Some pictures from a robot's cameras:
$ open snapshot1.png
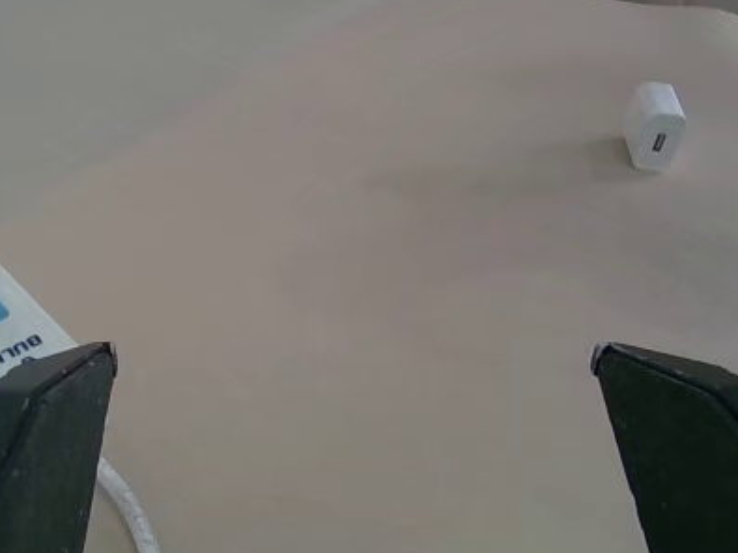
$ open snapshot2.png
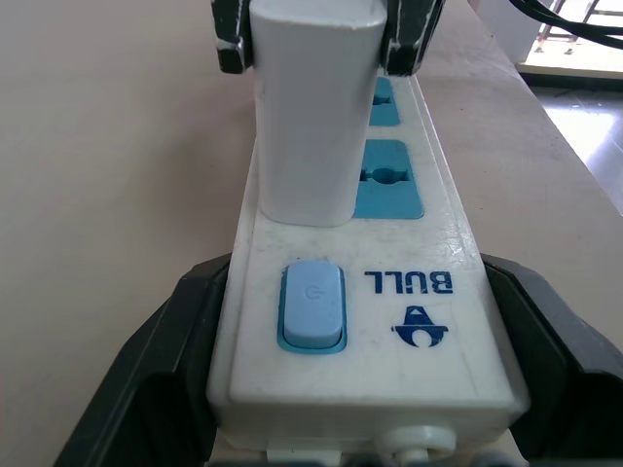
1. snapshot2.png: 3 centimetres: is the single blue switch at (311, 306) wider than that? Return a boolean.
false
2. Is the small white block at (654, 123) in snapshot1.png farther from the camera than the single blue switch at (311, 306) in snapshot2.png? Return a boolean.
true
